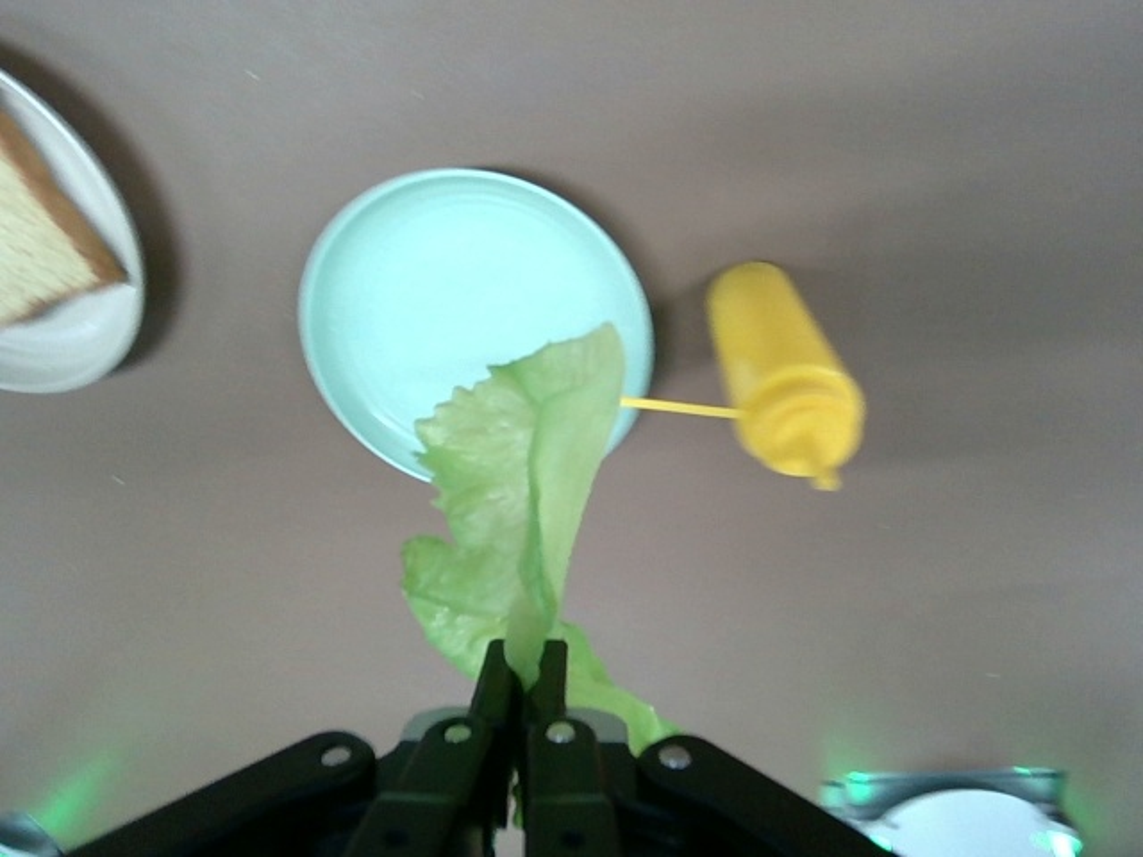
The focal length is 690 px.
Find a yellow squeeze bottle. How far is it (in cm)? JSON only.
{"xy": [784, 366], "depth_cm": 26.8}
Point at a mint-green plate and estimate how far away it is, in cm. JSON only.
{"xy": [420, 275], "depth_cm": 39.2}
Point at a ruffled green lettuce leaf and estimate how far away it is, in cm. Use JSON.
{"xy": [531, 456], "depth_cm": 15.3}
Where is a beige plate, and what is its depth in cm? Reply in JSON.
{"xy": [81, 341], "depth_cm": 42.3}
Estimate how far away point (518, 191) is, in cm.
35.1
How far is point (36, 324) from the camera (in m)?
0.423
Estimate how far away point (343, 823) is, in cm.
10.6
